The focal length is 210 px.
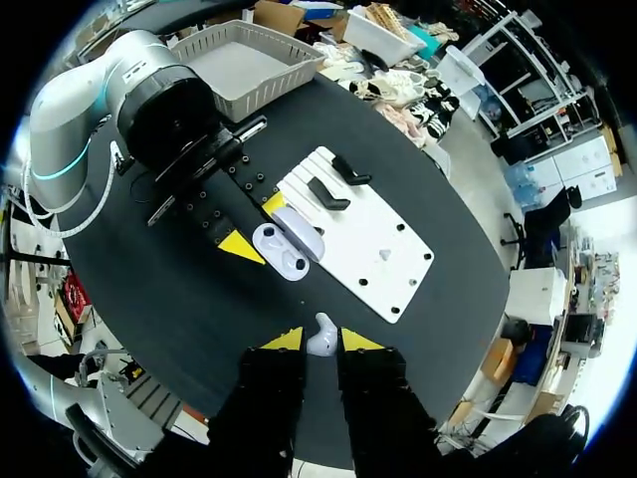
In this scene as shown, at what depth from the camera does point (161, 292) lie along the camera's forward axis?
0.25m

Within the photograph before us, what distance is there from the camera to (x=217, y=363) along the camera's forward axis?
264 millimetres

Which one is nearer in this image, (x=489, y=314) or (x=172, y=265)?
(x=172, y=265)

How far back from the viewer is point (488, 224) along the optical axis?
157.9 centimetres

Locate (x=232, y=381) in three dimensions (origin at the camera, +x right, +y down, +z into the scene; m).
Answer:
(-0.145, 0.211, 0.266)

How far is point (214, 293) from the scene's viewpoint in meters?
0.28

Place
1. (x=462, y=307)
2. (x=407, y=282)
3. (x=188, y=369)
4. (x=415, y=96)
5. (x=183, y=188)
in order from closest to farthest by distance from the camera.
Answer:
(x=183, y=188) < (x=188, y=369) < (x=407, y=282) < (x=462, y=307) < (x=415, y=96)

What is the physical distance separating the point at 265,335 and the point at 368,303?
171 mm

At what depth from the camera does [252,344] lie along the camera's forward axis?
28.3cm

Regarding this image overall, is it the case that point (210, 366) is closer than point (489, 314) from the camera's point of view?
Yes

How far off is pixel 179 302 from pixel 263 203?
0.23 meters

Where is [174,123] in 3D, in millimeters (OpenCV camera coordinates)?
(-93, -80, 90)

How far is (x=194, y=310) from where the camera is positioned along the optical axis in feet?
0.87

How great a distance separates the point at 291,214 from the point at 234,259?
0.19 metres

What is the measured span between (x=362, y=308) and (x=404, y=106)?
0.88 metres

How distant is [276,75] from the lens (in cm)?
25.2

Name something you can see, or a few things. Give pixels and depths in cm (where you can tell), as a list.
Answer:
- case [283, 249]: 15.2 cm
- small white earbud [320, 338]

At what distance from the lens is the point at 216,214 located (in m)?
0.14
